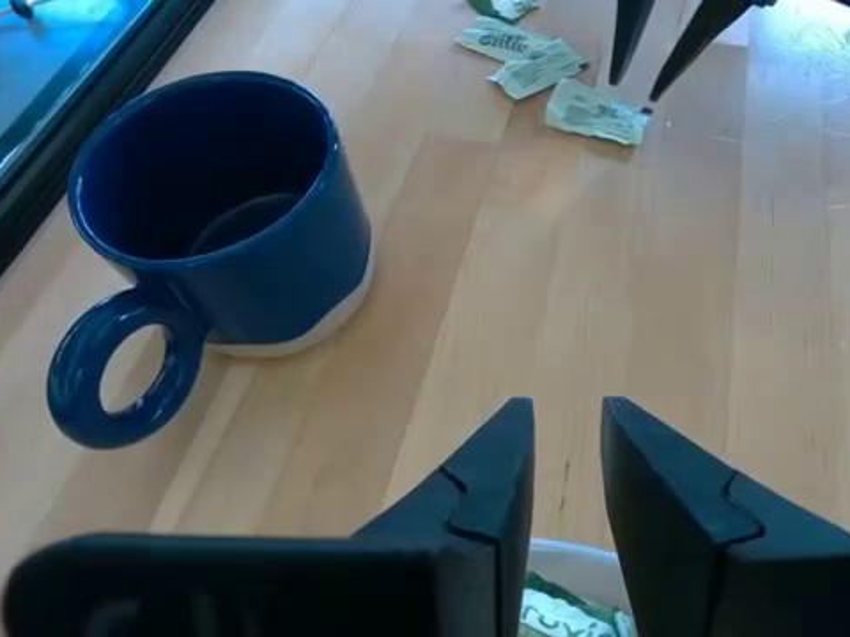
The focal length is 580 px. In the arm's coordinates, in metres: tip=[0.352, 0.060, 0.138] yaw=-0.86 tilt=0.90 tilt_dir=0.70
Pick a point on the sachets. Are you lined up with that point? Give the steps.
Sachets: pixel (597, 114)
Where the gripper would land if lowered vertically: (520, 560)
Offset right in the image ≈ 0.054 m
Offset up in the image ≈ 0.259 m
Image right, in the arm's axes = (cos(yaw), sin(yaw)) = (cos(-0.86), sin(-0.86)) = (0.652, -0.758)
Image up, in the arm's axes = (-sin(yaw), cos(yaw)) = (0.758, 0.652)
Move = offset right × image right + offset up × image up = 0.054 × (0.652, -0.758) + 0.259 × (0.758, 0.652) = (0.232, 0.128) m
Target = tip + move = (0.352, 0.060) + (0.232, 0.128) = (0.584, 0.188) m
Length of the move = √(0.232² + 0.128²) = 0.265 m
Lined up (within 0.02 m)? 0.265 ≥ 0.02, so no
